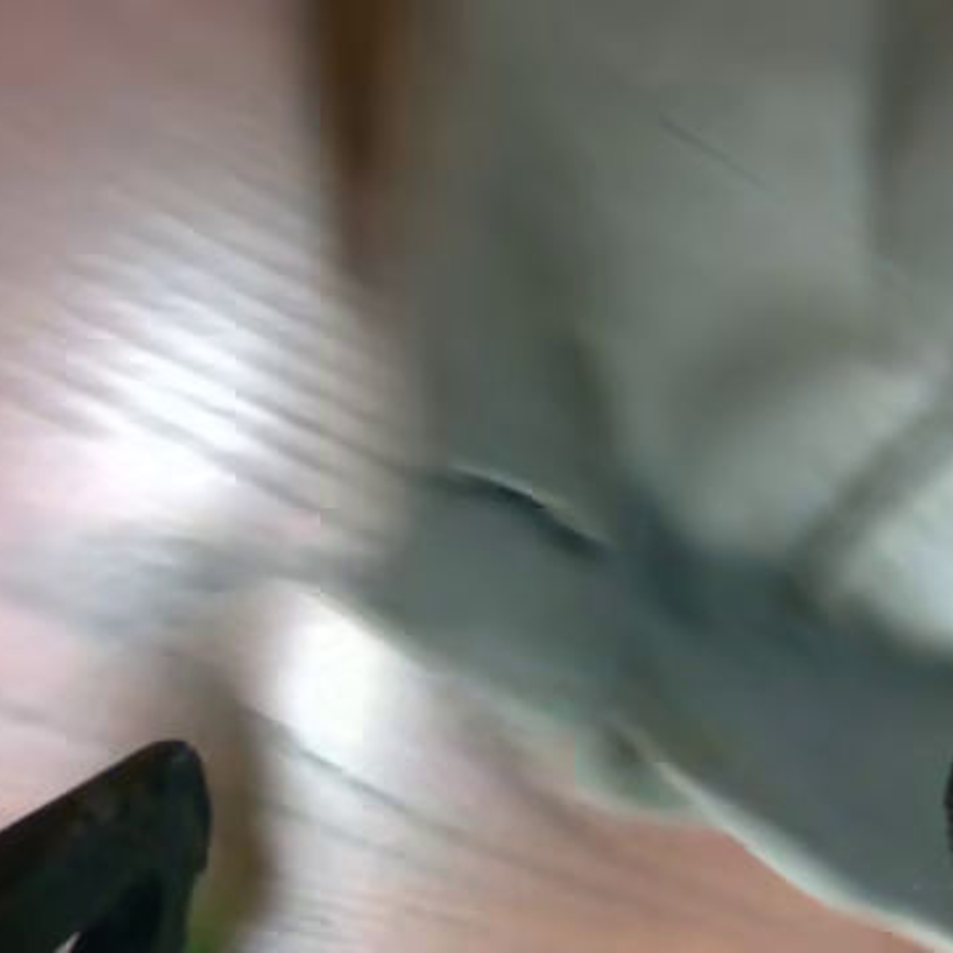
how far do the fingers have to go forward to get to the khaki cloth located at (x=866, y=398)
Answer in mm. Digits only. 117
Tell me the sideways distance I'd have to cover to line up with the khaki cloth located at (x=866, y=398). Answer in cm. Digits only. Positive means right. 6.7
